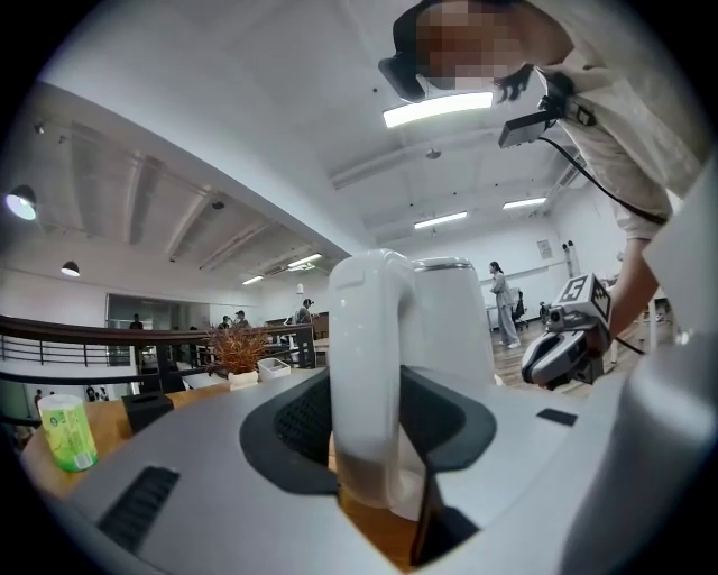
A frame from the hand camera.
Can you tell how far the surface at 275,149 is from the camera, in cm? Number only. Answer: 152.6
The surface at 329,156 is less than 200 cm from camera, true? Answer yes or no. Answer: No
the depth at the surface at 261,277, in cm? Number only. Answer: 569.6
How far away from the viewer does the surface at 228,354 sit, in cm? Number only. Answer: 42.6
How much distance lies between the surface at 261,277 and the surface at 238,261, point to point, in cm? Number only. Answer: 102.9
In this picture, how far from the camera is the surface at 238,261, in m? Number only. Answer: 5.077
